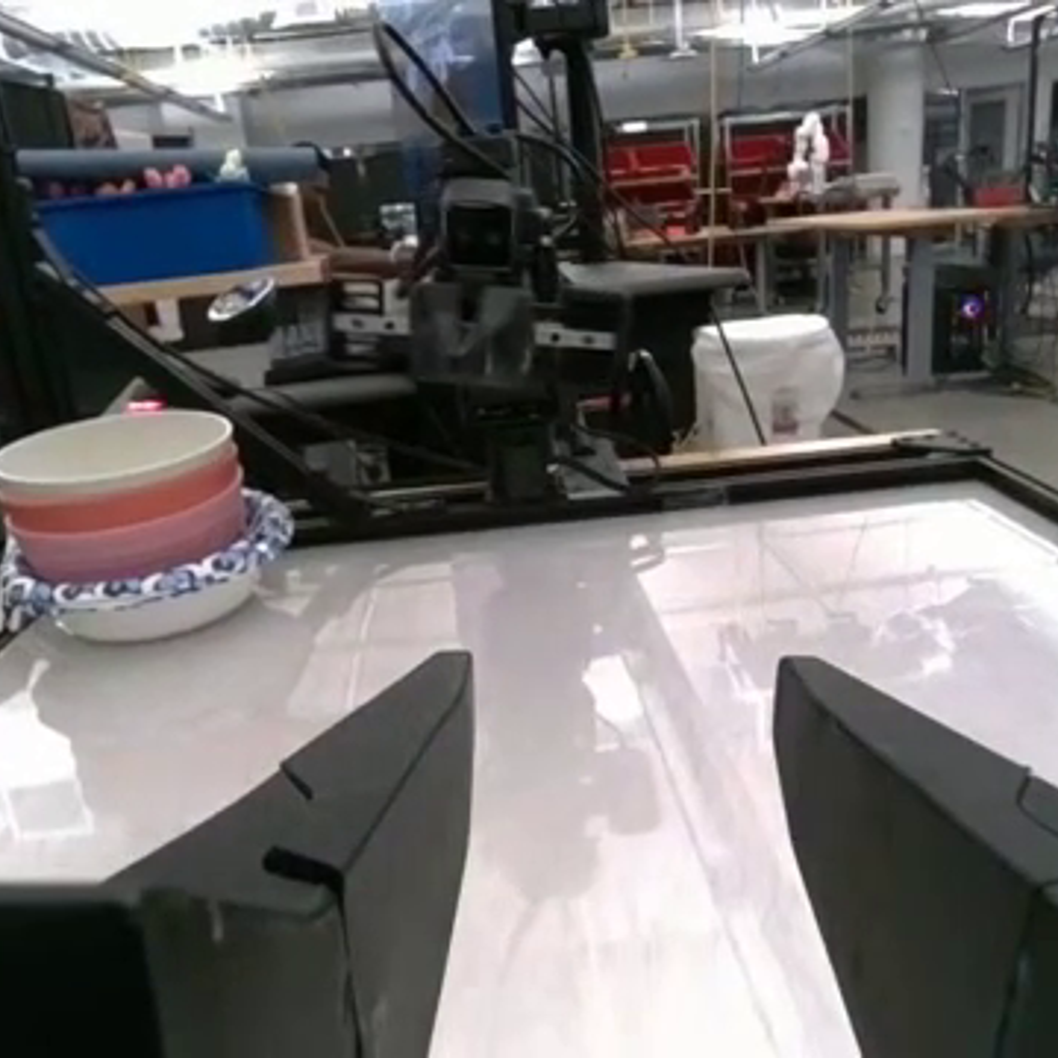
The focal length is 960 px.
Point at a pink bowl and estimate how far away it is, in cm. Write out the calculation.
Location: (124, 553)
Endpoints: (27, 559), (241, 518)
Size in pixels = sqrt((241 - 27)**2 + (559 - 518)**2) = 218 px
True size ~ 13.8 cm
Depth = focal length * true size / size in pixels = 960 * 13.8 / 218 = 60.8 cm
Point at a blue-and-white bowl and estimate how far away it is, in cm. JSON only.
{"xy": [163, 603], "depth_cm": 62.9}
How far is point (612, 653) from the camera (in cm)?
58.4
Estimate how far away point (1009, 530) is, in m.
0.728
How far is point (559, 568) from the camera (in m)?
0.727
